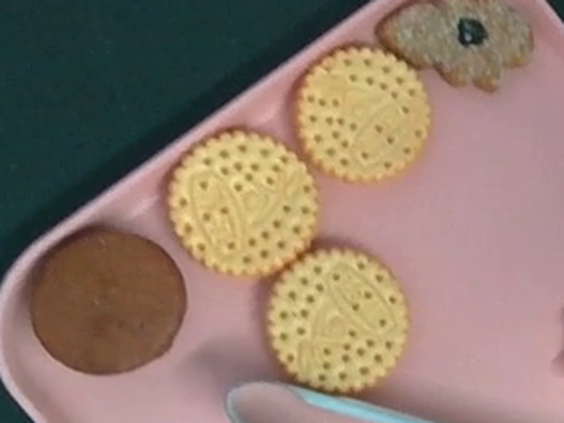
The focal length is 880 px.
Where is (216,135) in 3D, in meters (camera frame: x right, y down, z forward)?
(-0.020, -0.025, 0.300)

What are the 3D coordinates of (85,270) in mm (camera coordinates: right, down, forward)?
(-57, 18, 288)

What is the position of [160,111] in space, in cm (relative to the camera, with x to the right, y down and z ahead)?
(-3.9, -3.4, 31.3)

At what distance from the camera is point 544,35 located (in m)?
0.314

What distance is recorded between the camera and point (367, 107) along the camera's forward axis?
30.2cm

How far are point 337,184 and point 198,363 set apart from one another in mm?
75

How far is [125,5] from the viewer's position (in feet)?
1.044

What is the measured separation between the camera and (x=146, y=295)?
28.8 centimetres

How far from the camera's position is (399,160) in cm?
30.0

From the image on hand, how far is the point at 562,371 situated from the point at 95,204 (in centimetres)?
16.7

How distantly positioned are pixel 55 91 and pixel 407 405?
15.7 cm

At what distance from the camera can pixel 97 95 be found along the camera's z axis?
1.030ft

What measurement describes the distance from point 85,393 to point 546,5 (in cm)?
20.5

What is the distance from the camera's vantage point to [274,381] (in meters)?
0.294

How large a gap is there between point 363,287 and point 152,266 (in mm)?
67

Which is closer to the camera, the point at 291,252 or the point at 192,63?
the point at 291,252

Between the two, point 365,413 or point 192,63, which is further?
point 192,63

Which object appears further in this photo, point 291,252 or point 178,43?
point 178,43

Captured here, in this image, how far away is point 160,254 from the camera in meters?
0.290

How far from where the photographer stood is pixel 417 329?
30.3cm

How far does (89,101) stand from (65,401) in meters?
0.097
